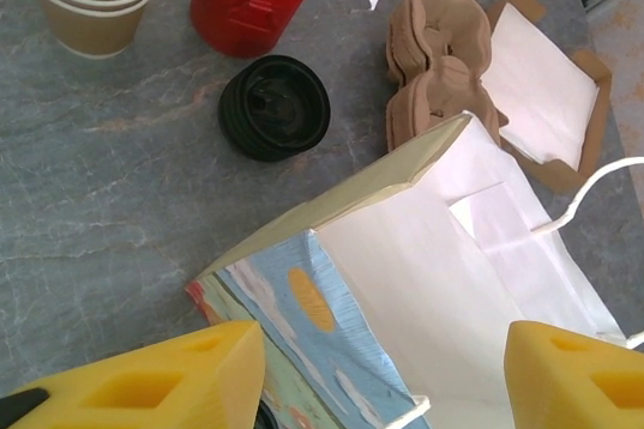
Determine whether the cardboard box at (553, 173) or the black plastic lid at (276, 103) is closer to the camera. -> The black plastic lid sits closer.
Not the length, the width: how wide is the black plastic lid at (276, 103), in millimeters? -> That'd be about 97 millimeters.
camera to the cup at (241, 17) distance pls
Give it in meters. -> That's 0.404 meters.
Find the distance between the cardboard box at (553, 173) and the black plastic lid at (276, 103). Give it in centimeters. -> Estimated: 36.9 centimeters.
